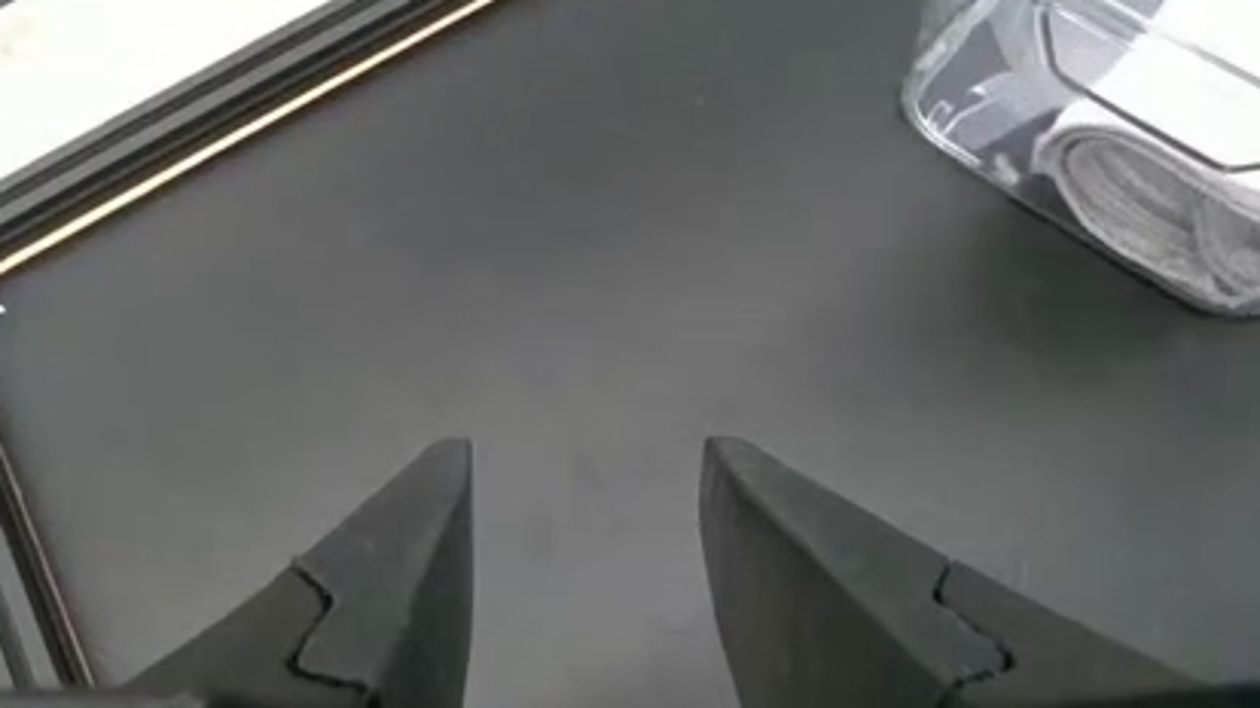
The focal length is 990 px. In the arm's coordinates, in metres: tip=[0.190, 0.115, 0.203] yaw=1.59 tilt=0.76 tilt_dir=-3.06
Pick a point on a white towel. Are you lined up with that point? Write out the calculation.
White towel: at (1221, 190)
Spot straight below the gripper: (578, 655)
Error right in the image ≈ 0.192 m
Error up in the image ≈ 0.122 m
Image right, in the arm's axes = (cos(yaw), sin(yaw)) = (cos(1.59), sin(1.59)) = (-0.019, 1.000)
Image up, in the arm's axes = (-sin(yaw), cos(yaw)) = (-1.000, -0.019)
Move = error right · image right + error up · image up = 0.192 · (-0.019, 1.000) + 0.122 · (-1.000, -0.019) = (-0.126, 0.190) m
New position = tip + move = (0.190, 0.115) + (-0.126, 0.190) = (0.064, 0.305) m
Distance to move = √((-0.126)² + 0.190²) = 0.228 m
Lined up (within 0.02 m)? 0.228 ≥ 0.02, so no
